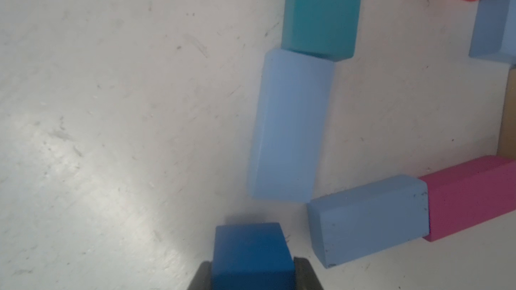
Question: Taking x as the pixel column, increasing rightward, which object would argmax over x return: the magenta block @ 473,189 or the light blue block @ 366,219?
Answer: the magenta block

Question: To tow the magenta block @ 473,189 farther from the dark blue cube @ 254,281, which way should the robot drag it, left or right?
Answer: right

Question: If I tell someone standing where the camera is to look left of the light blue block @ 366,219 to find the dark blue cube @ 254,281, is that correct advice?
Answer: yes

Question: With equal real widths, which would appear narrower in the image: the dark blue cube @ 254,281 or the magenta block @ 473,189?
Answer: the magenta block

